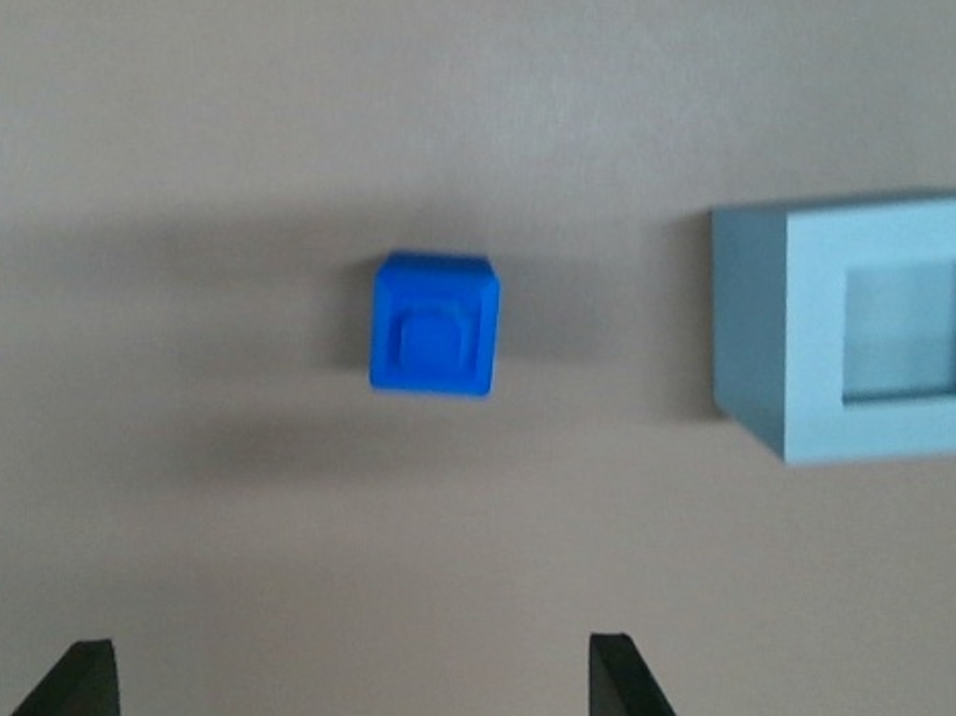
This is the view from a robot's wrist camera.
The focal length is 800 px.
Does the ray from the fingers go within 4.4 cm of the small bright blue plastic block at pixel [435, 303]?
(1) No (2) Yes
1

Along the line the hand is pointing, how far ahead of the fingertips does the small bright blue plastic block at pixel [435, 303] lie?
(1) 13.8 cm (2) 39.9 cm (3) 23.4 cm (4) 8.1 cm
1

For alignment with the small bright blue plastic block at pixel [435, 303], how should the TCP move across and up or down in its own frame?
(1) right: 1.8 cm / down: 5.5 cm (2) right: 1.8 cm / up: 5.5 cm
2

